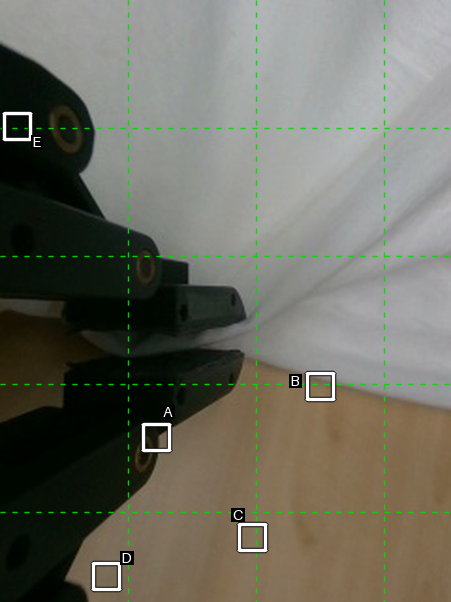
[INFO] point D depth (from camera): 115 millimeters.
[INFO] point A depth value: 74 millimeters.
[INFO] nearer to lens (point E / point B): Point E.
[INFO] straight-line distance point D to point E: 119 millimeters.
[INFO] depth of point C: 134 millimeters.
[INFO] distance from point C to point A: 83 millimeters.
